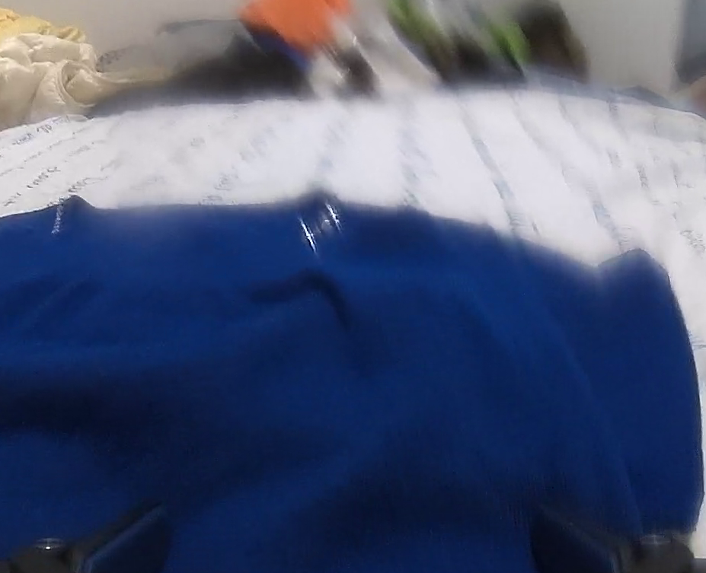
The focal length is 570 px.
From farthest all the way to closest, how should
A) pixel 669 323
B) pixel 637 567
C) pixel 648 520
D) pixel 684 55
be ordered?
pixel 684 55 → pixel 669 323 → pixel 648 520 → pixel 637 567

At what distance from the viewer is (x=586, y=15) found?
92.92 inches

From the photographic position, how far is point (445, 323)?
7.68 inches

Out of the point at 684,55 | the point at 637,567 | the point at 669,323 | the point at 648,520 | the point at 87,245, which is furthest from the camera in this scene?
the point at 684,55

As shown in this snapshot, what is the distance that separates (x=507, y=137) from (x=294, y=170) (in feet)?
0.742

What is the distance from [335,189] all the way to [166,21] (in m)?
1.885

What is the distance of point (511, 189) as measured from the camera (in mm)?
391

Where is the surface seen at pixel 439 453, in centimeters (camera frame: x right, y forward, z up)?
(2.4, 15.1, -4.6)

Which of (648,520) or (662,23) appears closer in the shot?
(648,520)

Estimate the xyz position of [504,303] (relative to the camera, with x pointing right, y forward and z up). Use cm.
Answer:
(5.7, 21.0, -0.5)

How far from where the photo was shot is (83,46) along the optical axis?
2.672 feet

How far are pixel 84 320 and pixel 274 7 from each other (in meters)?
1.354

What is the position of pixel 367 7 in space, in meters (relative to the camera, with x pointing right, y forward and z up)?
(0.055, 2.173, 1.174)

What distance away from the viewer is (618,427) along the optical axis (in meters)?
0.164

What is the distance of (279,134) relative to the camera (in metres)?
0.523

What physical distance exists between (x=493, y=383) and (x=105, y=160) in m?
0.430

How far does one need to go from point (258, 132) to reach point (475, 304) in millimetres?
384

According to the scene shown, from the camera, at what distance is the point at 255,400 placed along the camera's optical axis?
0.167 meters

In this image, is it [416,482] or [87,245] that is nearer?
[416,482]

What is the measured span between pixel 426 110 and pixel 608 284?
43.7 cm

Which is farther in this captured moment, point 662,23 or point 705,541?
point 662,23

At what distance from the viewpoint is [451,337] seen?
0.621 ft

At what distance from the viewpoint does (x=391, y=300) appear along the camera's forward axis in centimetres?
20.3
